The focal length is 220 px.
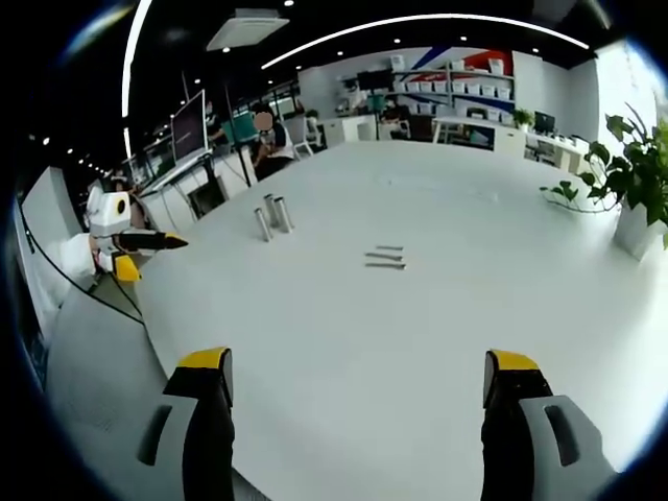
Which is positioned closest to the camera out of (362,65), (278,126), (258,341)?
(258,341)

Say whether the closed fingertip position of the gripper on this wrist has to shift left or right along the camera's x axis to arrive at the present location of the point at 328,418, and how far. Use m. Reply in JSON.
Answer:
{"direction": "left", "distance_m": 0.021}

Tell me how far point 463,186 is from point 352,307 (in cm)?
42.5

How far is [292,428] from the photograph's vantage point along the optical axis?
14.2 cm

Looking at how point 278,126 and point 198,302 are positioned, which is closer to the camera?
point 198,302

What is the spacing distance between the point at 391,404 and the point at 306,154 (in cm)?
282.6

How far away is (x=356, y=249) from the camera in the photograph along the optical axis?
32.8 centimetres

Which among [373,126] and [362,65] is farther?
[362,65]

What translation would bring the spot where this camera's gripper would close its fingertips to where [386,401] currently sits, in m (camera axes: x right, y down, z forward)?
(0.029, 0.062, 0.031)

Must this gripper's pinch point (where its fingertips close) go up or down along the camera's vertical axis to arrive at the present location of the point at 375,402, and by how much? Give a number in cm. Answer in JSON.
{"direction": "down", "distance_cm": 6.3}

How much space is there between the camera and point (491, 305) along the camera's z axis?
0.689 feet

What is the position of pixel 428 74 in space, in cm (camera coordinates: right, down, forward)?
(188.6, -424.5, 363.5)

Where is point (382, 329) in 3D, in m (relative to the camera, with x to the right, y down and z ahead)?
(0.035, 0.076, 0.216)

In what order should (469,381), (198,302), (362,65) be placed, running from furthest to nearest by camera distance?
(362,65) > (198,302) > (469,381)

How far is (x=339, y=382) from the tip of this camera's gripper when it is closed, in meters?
0.075

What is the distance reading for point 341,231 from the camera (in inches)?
14.78

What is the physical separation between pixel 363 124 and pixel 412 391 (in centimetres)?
410.7

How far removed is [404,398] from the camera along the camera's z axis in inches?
6.11

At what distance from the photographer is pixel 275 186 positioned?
25.53 inches

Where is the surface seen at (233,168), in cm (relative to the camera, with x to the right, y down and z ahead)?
(-118.3, -89.2, 193.0)

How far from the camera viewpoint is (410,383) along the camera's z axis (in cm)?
16.5

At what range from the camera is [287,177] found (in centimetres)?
70.6

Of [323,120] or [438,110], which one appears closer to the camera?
[323,120]

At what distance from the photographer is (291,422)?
0.483 feet

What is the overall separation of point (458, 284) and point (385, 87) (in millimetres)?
4208

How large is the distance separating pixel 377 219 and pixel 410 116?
4.984 m

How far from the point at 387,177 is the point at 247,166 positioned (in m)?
2.001
